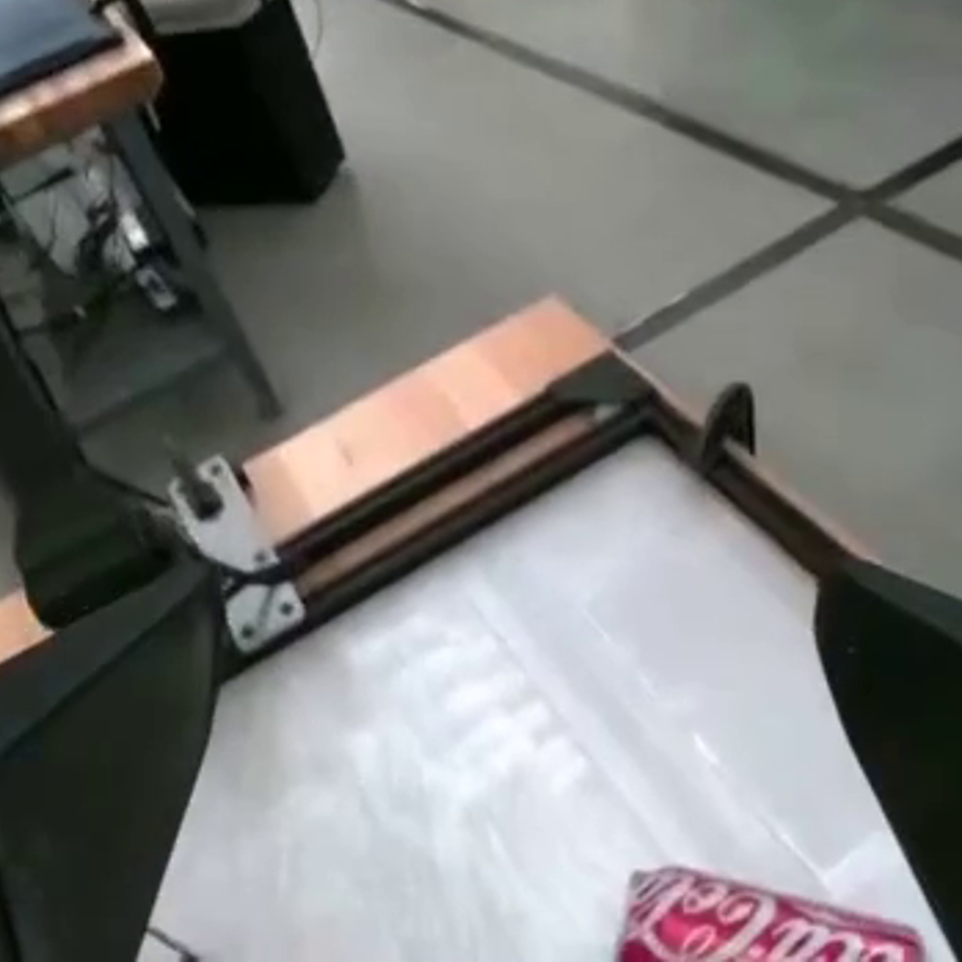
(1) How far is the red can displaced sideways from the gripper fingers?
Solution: Right 99 millimetres.
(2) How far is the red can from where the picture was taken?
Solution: 374 millimetres.
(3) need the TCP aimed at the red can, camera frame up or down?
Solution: Down.
